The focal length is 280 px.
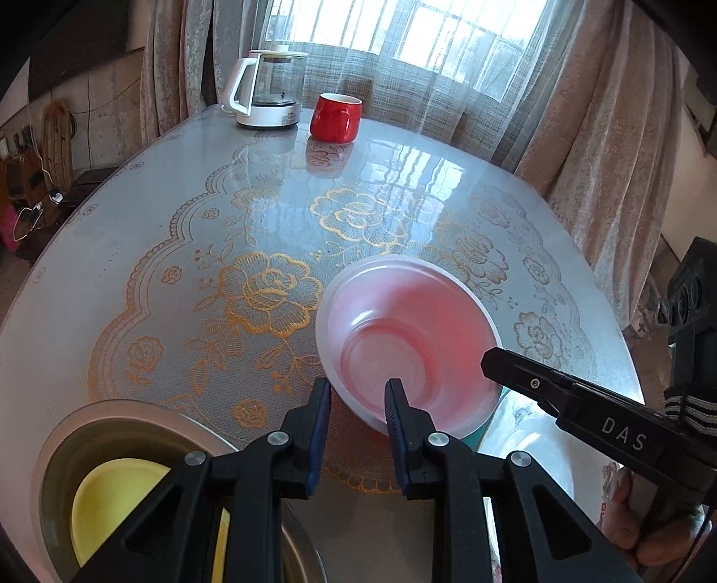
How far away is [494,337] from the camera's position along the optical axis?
0.524 feet

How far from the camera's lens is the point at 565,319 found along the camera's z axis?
0.316 meters

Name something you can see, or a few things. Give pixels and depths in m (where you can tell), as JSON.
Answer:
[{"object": "red mug", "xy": [336, 116], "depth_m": 0.383}, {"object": "glass kettle", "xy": [269, 89]}, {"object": "table", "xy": [135, 215], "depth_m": 0.236}, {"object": "yellow bowl", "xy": [112, 502]}, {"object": "pink bowl", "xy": [403, 341], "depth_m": 0.194}, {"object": "steel bowl", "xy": [58, 431]}]

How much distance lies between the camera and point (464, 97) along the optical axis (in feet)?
2.274

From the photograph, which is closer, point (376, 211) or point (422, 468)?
point (422, 468)

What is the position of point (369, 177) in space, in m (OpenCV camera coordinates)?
(0.020, -0.205, 0.382)

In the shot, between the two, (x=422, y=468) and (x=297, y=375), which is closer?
(x=422, y=468)

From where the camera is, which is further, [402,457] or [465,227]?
[465,227]

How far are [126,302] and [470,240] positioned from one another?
16.16 inches

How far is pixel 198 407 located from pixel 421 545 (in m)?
0.180

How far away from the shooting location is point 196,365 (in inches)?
6.75

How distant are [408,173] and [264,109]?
11.62 inches

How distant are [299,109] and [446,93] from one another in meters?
0.599

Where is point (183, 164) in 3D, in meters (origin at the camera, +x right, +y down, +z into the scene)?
(-0.263, -0.225, 0.312)

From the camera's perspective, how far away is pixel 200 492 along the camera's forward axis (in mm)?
53

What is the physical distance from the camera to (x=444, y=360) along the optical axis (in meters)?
0.183

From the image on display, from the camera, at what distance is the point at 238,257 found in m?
0.237

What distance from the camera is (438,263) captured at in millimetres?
300
